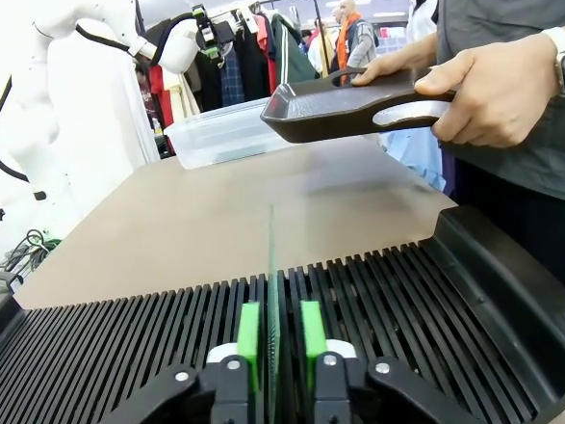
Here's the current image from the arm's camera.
How far does the camera sit from the point at [351, 1]?

Its depth is about 2871 millimetres.

I want the one farther from the camera, the point at [518, 85] or the point at [390, 229].

The point at [390, 229] is further away.

What is the distance between the camera and the point at [489, 120]?

242 millimetres from the camera.

distance camera the point at [107, 143]

It's about 1795 millimetres away.

Which is further off, the point at [245, 243] or the point at [187, 45]?

The more distant is the point at [187, 45].

